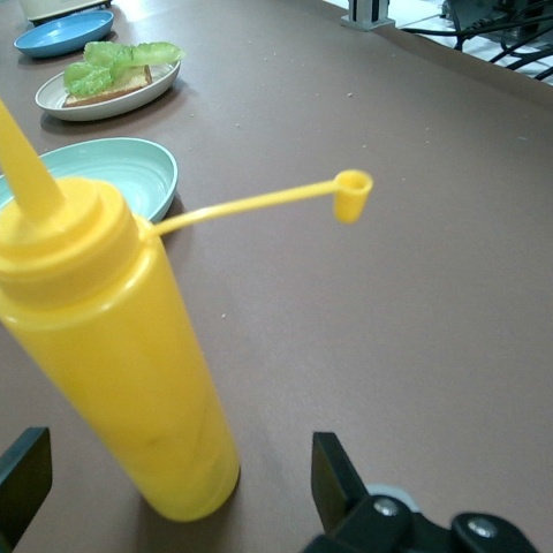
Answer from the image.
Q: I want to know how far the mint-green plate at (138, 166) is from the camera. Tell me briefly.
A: 16.3 in.
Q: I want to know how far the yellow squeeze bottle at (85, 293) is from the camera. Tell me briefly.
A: 3.9 in.
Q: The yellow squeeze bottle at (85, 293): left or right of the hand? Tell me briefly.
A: Looks like left.
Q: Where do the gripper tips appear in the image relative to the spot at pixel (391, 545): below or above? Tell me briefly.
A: In the image, the gripper tips are above the spot at pixel (391, 545).
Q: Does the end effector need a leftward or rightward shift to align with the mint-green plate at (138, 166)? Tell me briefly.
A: Left, that's it.
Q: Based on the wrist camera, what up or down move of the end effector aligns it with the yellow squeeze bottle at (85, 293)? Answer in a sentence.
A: Offset is 2.5 in up.
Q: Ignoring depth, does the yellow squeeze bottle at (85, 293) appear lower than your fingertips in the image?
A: No.
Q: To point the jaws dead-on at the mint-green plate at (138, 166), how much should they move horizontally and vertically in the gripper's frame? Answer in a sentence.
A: Go 2.2 in left and 5.3 in up.
